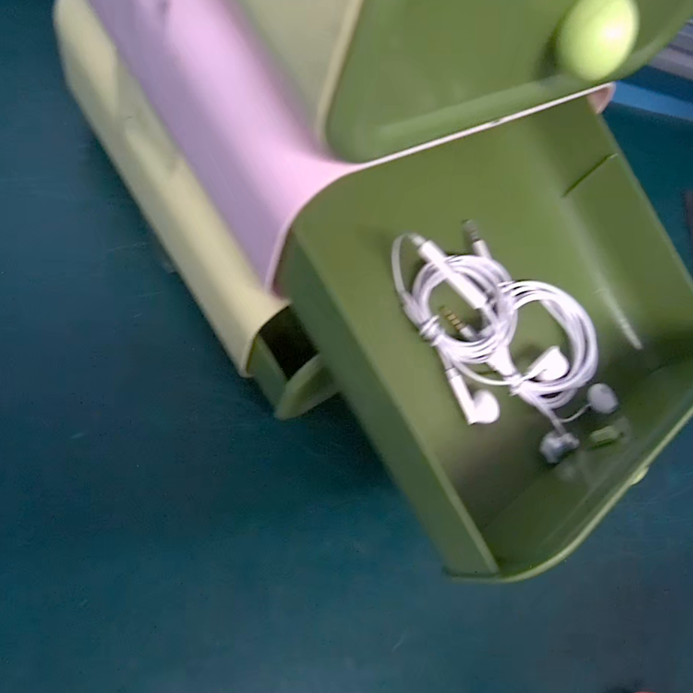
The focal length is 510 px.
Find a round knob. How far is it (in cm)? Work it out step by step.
Position in the image: (602, 19)
Endpoints: (567, 13), (630, 50)
Size in the image = √((630 - 567)² + (50 - 13)²) = 73 px
Real size ≈ 2.3 cm
Depth = focal length · real size / size in the image = 510 · 2.3 / 73 = 16.1 cm
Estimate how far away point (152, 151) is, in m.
0.23
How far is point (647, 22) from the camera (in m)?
0.18
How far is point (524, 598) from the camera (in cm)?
30.3
